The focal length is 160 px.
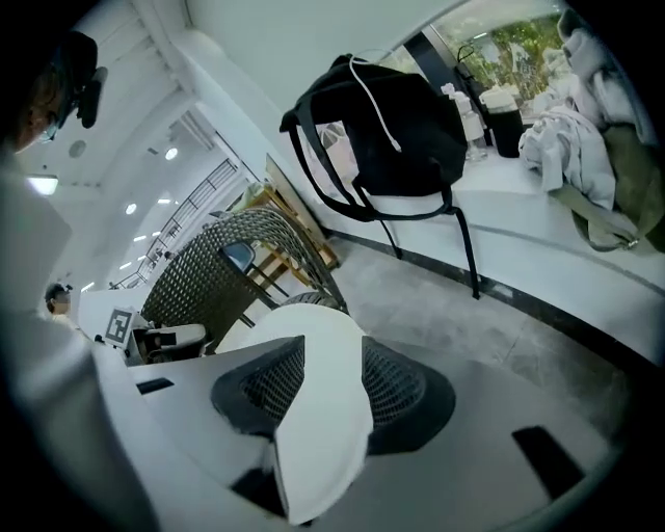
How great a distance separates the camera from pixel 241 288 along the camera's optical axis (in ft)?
1.29

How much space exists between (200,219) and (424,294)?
7670 millimetres

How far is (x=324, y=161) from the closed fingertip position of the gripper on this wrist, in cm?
28.9

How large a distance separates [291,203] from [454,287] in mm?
1458

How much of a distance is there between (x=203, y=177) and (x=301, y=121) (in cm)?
760.8

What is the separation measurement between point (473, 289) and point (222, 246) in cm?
75.4

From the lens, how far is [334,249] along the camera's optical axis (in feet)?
4.32

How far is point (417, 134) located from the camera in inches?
8.87

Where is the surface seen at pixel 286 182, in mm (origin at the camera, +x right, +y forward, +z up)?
(-414, 1290, 732)

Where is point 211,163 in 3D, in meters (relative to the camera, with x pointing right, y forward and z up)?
(-4.820, 4.697, 3.995)

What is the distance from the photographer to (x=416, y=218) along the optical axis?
1.011 ft

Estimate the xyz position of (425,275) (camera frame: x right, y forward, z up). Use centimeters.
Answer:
(39.2, 60.3, -5.2)

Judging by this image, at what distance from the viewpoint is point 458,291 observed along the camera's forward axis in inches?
18.31

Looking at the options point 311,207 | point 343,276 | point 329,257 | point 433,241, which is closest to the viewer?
point 433,241

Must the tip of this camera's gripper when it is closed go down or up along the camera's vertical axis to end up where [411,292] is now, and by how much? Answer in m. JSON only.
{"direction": "down", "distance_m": 0.067}

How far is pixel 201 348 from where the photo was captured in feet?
0.60

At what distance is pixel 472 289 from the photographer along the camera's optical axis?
1.418ft

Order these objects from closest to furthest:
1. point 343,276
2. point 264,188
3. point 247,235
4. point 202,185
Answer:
point 247,235 < point 264,188 < point 343,276 < point 202,185

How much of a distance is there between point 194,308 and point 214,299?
0.224 ft

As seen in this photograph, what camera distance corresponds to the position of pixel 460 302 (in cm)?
43.9

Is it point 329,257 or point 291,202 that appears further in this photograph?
point 291,202

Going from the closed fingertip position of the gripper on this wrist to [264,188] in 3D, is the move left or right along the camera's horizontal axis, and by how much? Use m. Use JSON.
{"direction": "left", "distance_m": 0.362}

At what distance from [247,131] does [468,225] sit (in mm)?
1554

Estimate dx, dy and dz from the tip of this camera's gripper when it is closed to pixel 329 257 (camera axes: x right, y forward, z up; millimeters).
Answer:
(-11, 1049, 101)

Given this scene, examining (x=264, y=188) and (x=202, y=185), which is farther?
(x=202, y=185)

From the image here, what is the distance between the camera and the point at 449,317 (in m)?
0.44

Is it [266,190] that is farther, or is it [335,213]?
[335,213]
